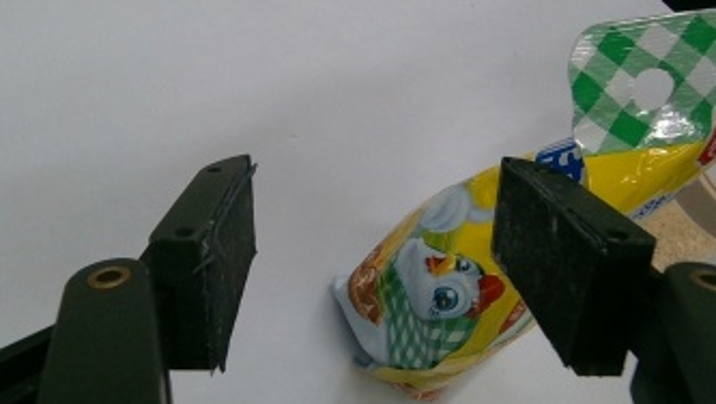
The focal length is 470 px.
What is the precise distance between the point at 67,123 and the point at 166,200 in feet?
0.221

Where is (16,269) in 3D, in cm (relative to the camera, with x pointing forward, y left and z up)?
(19.5, 15.1, -3.0)

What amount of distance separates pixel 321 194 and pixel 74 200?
128 mm

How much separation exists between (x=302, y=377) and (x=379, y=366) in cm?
4.1

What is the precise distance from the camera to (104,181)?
22.6cm

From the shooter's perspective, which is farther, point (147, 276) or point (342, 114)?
point (342, 114)

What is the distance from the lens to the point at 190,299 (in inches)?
2.92

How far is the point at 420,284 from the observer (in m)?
0.184

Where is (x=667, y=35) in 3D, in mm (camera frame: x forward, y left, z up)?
(96, -62, 34)

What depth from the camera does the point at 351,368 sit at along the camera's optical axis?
0.760ft

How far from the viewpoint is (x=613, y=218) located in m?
0.081

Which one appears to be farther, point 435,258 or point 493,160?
point 493,160

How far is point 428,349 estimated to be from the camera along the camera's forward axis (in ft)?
0.572

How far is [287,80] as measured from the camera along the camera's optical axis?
0.296m

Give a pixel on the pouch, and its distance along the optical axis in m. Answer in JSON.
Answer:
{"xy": [431, 299], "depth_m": 0.177}

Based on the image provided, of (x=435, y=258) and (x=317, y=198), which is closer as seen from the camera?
(x=435, y=258)

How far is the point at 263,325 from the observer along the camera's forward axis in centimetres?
22.4

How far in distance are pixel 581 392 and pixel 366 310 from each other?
0.496 ft
